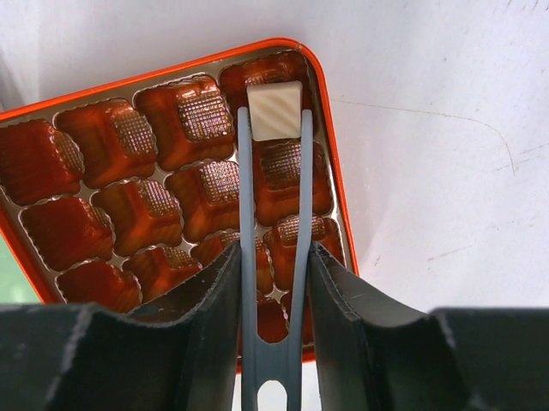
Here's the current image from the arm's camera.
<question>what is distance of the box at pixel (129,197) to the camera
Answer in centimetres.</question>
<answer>about 18.6 centimetres</answer>
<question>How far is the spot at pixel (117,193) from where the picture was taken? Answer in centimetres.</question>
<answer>about 18.4 centimetres</answer>
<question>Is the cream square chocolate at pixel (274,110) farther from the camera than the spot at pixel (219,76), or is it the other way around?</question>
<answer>the spot at pixel (219,76)</answer>
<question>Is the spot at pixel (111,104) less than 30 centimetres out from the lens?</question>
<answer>yes</answer>
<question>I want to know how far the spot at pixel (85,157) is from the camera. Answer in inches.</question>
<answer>about 7.0 inches</answer>
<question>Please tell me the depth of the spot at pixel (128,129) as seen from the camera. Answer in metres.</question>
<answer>about 0.173 metres</answer>
